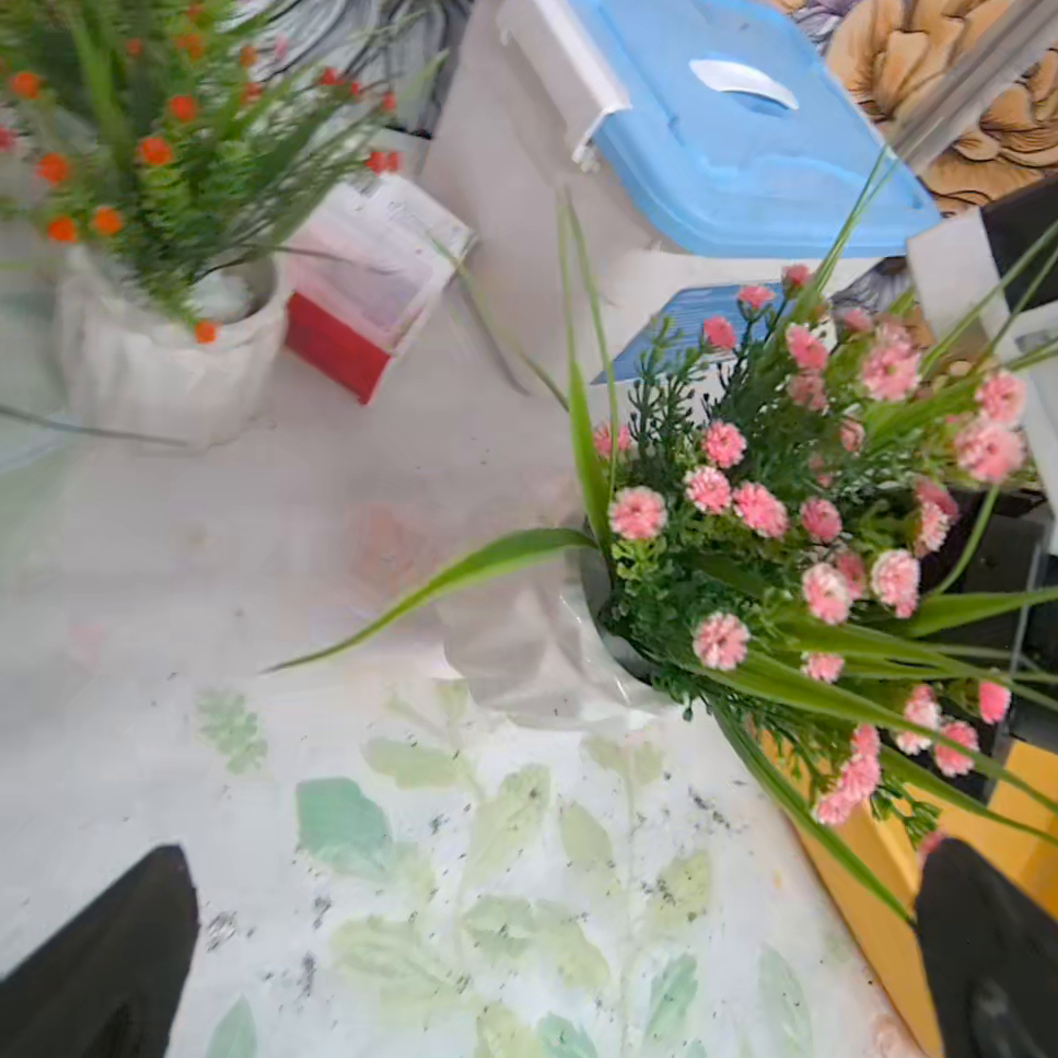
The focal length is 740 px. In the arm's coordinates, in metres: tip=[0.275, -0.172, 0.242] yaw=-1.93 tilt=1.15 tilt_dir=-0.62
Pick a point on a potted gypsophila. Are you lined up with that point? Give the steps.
Potted gypsophila: at (185, 158)
Where the gripper would land if lowered vertically: (233, 972)
Gap right in the picture ≈ -0.093 m
Gap up in the picture ≈ 0.222 m
Picture right, in the arm's axes = (cos(yaw), sin(yaw)) = (cos(-1.93), sin(-1.93)) = (-0.352, -0.936)
Picture up, in the arm's axes = (-sin(yaw), cos(yaw)) = (0.936, -0.352)
Move = gap right × picture right + gap up × picture up = -0.093 × (-0.352, -0.936) + 0.222 × (0.936, -0.352) = (0.241, 0.009) m
Goal = tip + move = (0.275, -0.172) + (0.241, 0.009) = (0.516, -0.163) m
Length of the move = √(0.241² + 0.009²) = 0.241 m
Lined up (within 0.02 m)? 0.241 ≥ 0.02, so no
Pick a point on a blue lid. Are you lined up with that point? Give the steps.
Blue lid: at (739, 172)
Where the gripper would land if lowered vertically: (233, 972)
Gap right in the picture ≈ 0.146 m
Gap up in the picture ≈ 0.338 m
Picture right, in the arm's axes = (cos(yaw), sin(yaw)) = (cos(-1.93), sin(-1.93)) = (-0.352, -0.936)
Picture up, in the arm's axes = (-sin(yaw), cos(yaw)) = (0.936, -0.352)
Move = gap right × picture right + gap up × picture up = 0.146 × (-0.352, -0.936) + 0.338 × (0.936, -0.352) = (0.265, -0.256) m
Goal = tip + move = (0.275, -0.172) + (0.265, -0.256) = (0.540, -0.428) m
Length of the move = √(0.265² + (-0.256)²) = 0.368 m
Lined up (within 0.02 m)? 0.368 ≥ 0.02, so no
